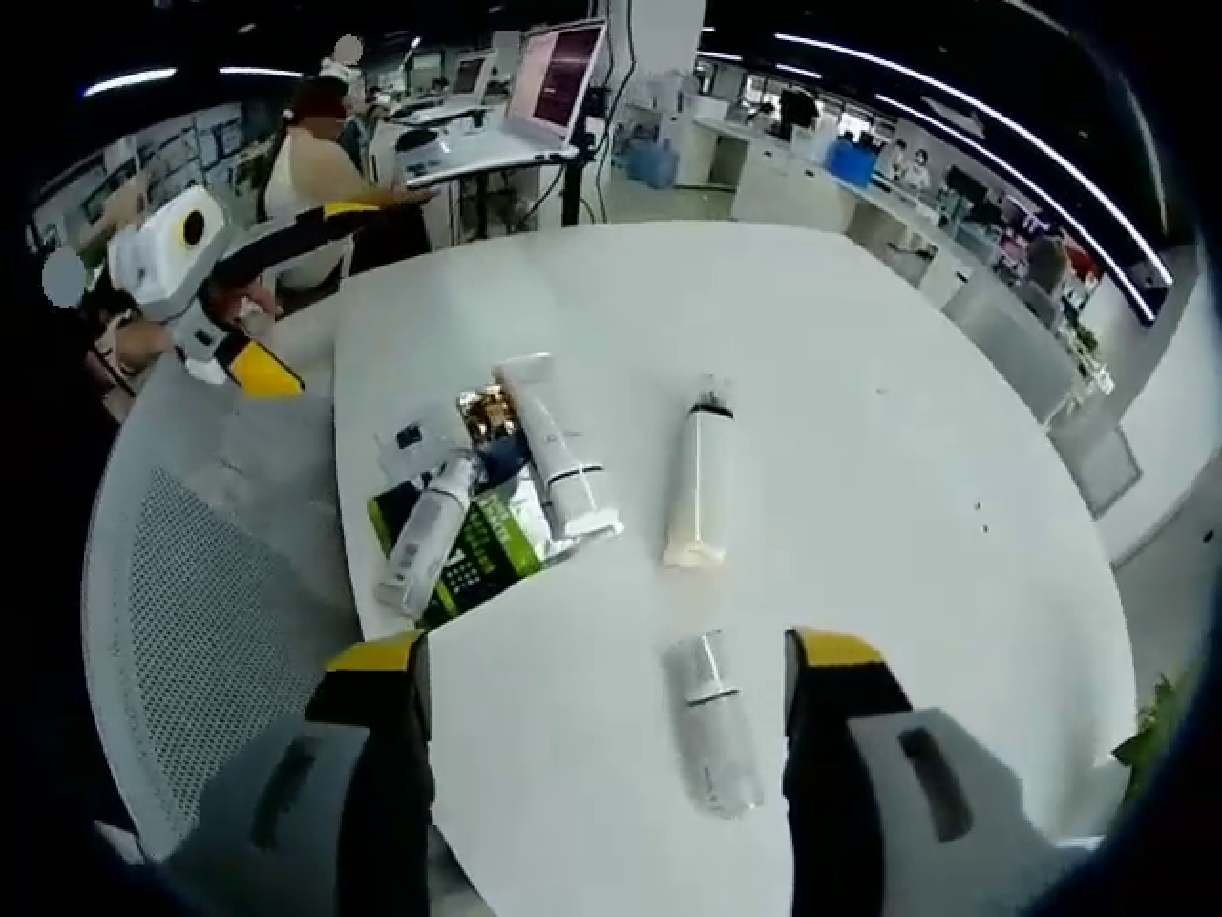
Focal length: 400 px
One person says the white bottle at column 426, row 539 is left of the small tube at column 697, row 533 in the camera view; another says right. Which word did the correct person use: right or left? -> left
Splitting the image down the middle, would the right piece hold less or more of the white bottle at column 426, row 539 than the left piece? -> less
